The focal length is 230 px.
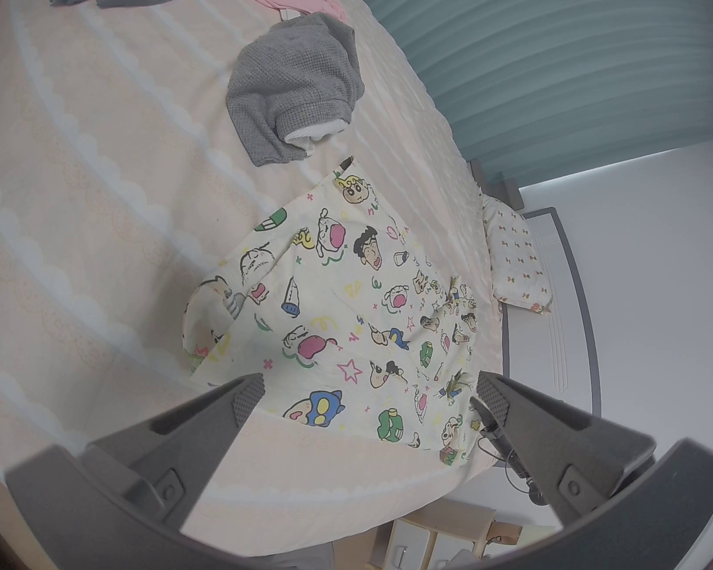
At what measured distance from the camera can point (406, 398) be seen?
281mm

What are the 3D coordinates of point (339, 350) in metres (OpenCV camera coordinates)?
(-0.017, 0.065, 0.223)

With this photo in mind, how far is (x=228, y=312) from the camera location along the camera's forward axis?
143 mm

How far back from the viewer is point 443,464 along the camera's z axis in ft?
1.225

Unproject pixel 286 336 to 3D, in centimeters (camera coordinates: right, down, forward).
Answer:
(-5.7, 4.2, 18.1)

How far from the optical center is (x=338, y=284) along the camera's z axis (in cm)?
24.2

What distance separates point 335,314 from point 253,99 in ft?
0.747

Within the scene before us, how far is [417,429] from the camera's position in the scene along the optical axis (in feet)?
0.966

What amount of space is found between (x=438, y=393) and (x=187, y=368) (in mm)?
359

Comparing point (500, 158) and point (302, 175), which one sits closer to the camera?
point (302, 175)

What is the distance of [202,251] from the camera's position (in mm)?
151

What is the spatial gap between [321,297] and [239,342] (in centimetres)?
9.3

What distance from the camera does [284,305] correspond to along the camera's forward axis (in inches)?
7.33

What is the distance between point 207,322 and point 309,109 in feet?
0.641

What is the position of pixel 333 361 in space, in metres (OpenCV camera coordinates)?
(-0.022, 0.073, 0.212)

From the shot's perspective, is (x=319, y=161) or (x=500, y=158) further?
(x=500, y=158)

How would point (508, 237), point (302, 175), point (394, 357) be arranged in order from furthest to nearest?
1. point (508, 237)
2. point (394, 357)
3. point (302, 175)

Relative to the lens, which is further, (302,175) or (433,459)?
(433,459)

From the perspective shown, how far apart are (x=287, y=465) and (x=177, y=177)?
0.249 metres

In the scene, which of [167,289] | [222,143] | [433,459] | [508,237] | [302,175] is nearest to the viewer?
[167,289]

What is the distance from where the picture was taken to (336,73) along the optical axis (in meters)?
0.178

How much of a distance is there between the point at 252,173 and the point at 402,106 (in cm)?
53.6

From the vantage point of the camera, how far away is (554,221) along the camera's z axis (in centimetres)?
110.9
